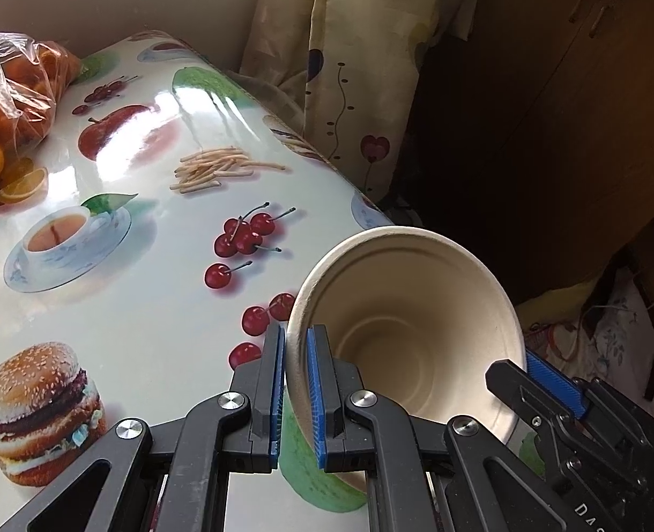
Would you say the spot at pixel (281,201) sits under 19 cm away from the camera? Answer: no
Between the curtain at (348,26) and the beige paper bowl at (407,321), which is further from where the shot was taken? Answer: The curtain.
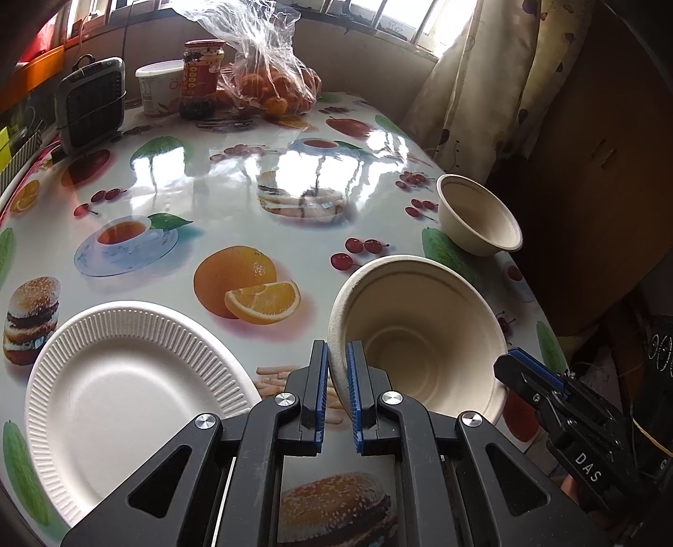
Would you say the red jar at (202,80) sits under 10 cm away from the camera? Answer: no
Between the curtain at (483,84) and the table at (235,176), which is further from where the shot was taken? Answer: The curtain.
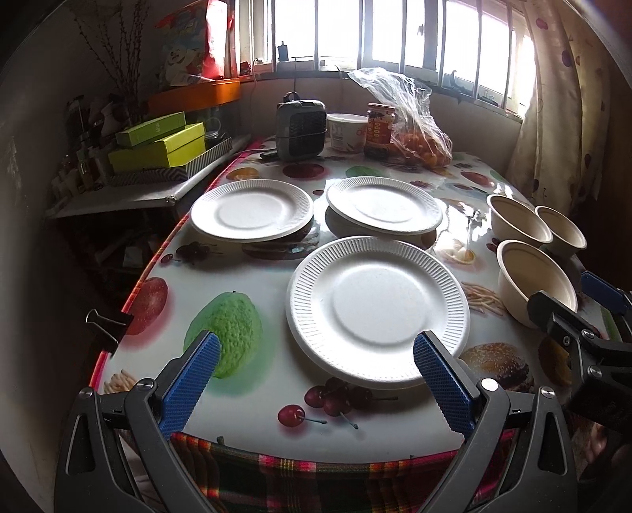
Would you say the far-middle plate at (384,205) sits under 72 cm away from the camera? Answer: yes
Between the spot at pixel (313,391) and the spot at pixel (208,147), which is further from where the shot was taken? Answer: The spot at pixel (208,147).
